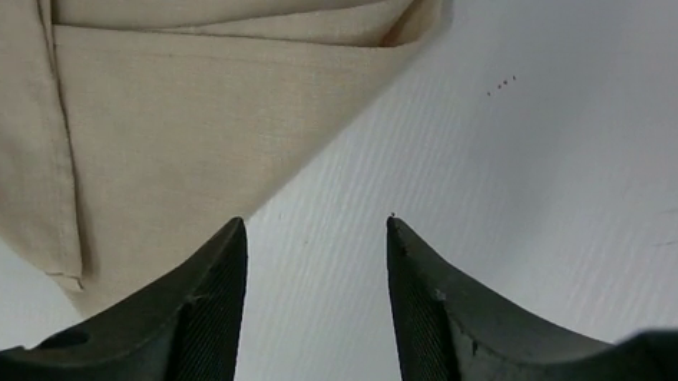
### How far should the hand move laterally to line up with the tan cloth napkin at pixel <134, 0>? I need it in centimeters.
9 cm to the left

